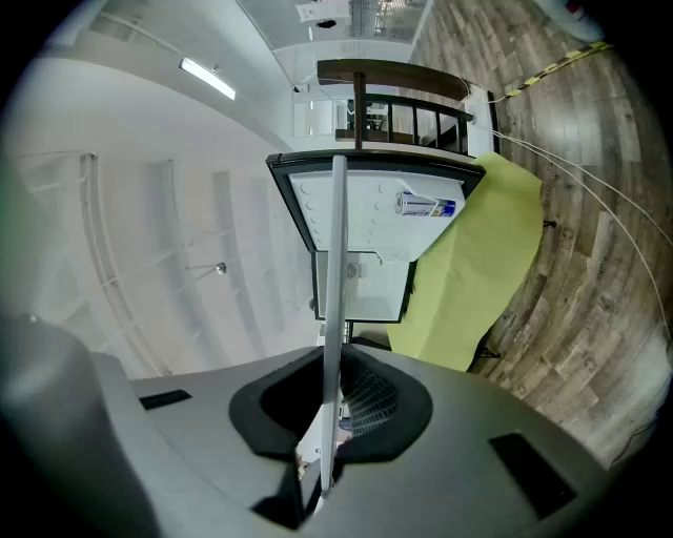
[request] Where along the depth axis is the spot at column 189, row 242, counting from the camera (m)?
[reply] 1.87 metres
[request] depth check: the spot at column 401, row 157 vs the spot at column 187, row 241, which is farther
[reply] the spot at column 187, row 241
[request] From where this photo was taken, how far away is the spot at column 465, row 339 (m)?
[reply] 0.54 metres
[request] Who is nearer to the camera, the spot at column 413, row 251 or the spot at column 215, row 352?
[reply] the spot at column 413, row 251
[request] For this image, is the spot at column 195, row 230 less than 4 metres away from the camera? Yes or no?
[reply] yes
